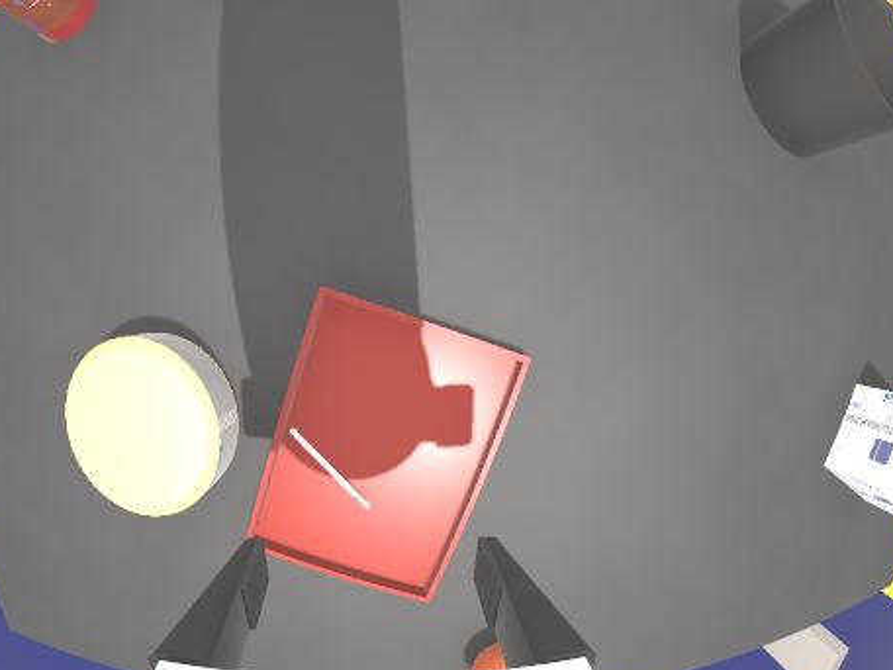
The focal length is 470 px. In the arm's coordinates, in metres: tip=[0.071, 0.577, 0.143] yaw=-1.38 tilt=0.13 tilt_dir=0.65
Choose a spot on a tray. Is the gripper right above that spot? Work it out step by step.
Tray: at (386, 441)
Going straight down, the gripper lands at: (380, 466)
Error right in the picture: about 0.002 m
Error up in the picture: about 0.013 m
Picture right, in the arm's axes = (cos(yaw), sin(yaw)) = (cos(-1.38), sin(-1.38)) = (0.190, -0.982)
Picture up, in the arm's axes = (-sin(yaw), cos(yaw)) = (0.982, 0.190)
Move = error right * picture right + error up * picture up = 0.002 * (0.190, -0.982) + 0.013 * (0.982, 0.190) = (0.013, 0.001) m
Goal = tip + move = (0.071, 0.577) + (0.013, 0.001) = (0.084, 0.578) m
Length of the move = sqrt(0.013^2 + 0.001^2) = 0.013 m
Lined up (within 0.02 m)? 0.013 < 0.02, so yes
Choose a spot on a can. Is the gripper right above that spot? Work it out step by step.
Can: at (151, 422)
Going straight down, the gripper lands at: (380, 466)
Error right in the picture: about -0.099 m
Error up in the picture: about 0.026 m
Picture right, in the arm's axes = (cos(yaw), sin(yaw)) = (cos(-1.38), sin(-1.38)) = (0.190, -0.982)
Picture up, in the arm's axes = (-sin(yaw), cos(yaw)) = (0.982, 0.190)
Move = error right * picture right + error up * picture up = -0.099 * (0.190, -0.982) + 0.026 * (0.982, 0.190) = (0.007, 0.102) m
Goal = tip + move = (0.071, 0.577) + (0.007, 0.102) = (0.078, 0.679) m
Length of the move = sqrt(0.007^2 + 0.102^2) = 0.102 m
Lined up (within 0.02 m)? 0.102 >= 0.02, so no
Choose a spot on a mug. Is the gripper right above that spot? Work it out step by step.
Mug: at (813, 87)
Going straight down, the gripper lands at: (380, 466)
Error right in the picture: about 0.224 m
Error up in the picture: about 0.199 m
Picture right, in the arm's axes = (cos(yaw), sin(yaw)) = (cos(-1.38), sin(-1.38)) = (0.190, -0.982)
Picture up, in the arm's axes = (-sin(yaw), cos(yaw)) = (0.982, 0.190)
Move = error right * picture right + error up * picture up = 0.224 * (0.190, -0.982) + 0.199 * (0.982, 0.190) = (0.238, -0.182) m
Goal = tip + move = (0.071, 0.577) + (0.238, -0.182) = (0.309, 0.395) m
Length of the move = sqrt(0.238^2 + (-0.182)^2) = 0.300 m
Lined up (within 0.02 m)? 0.300 >= 0.02, so no
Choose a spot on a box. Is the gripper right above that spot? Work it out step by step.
Box: at (884, 453)
Going straight down, the gripper lands at: (380, 466)
Error right in the picture: about 0.311 m
Error up in the picture: about -0.001 m
Picture right, in the arm's axes = (cos(yaw), sin(yaw)) = (cos(-1.38), sin(-1.38)) = (0.190, -0.982)
Picture up, in the arm's axes = (-sin(yaw), cos(yaw)) = (0.982, 0.190)
Move = error right * picture right + error up * picture up = 0.311 * (0.190, -0.982) + (-0.001) * (0.982, 0.190) = (0.058, -0.306) m
Goal = tip + move = (0.071, 0.577) + (0.058, -0.306) = (0.129, 0.271) m
Length of the move = sqrt(0.058^2 + (-0.306)^2) = 0.311 m
Lined up (within 0.02 m)? 0.311 >= 0.02, so no
